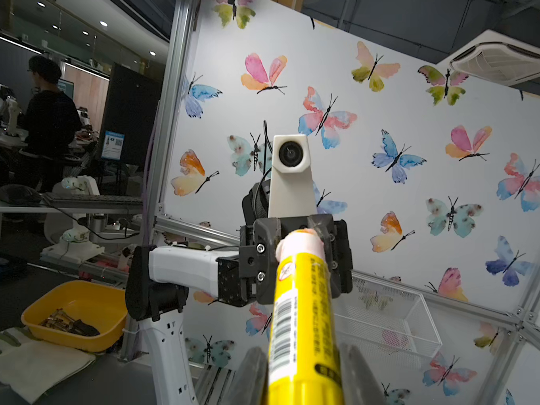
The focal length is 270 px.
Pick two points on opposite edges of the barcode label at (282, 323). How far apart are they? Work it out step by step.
Physical span: about 2.7 cm
Edge pixels: (282, 377), (283, 294)
Span in pixels = sqrt((283 - 282)^2 + (377 - 294)^2) = 83 px
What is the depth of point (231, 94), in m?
0.642
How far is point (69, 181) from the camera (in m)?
1.009
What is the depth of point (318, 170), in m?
0.705
